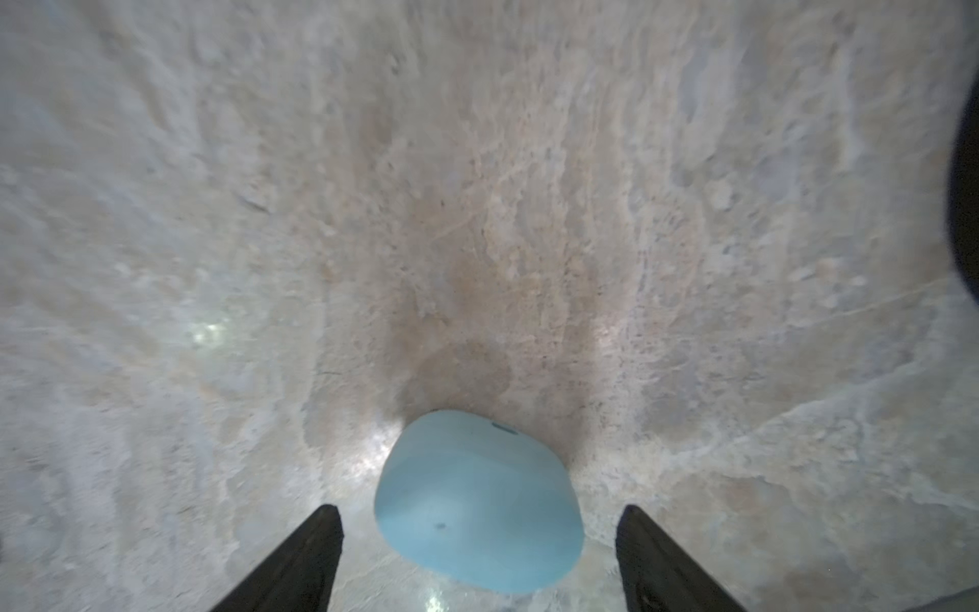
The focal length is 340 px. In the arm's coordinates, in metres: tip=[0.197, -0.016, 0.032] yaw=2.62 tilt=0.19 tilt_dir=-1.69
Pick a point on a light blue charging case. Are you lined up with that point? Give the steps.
Light blue charging case: pixel (477, 511)
Going straight down, the gripper lands at: (467, 526)
Offset right in the picture ≈ 0.002 m
Offset up in the picture ≈ 0.005 m
Picture right, in the arm's axes = (cos(yaw), sin(yaw)) = (cos(2.62), sin(2.62)) = (-0.867, 0.498)
Picture up, in the arm's axes = (-sin(yaw), cos(yaw)) = (-0.498, -0.867)
Move = offset right * picture right + offset up * picture up = 0.002 * (-0.867, 0.498) + 0.005 * (-0.498, -0.867) = (-0.004, -0.003) m
Target = tip + move = (0.197, -0.016) + (-0.004, -0.003) = (0.193, -0.019) m
Distance to move = sqrt((-0.004)^2 + (-0.003)^2) = 0.005 m
Lined up (within 0.02 m)? 0.005 < 0.02, so yes
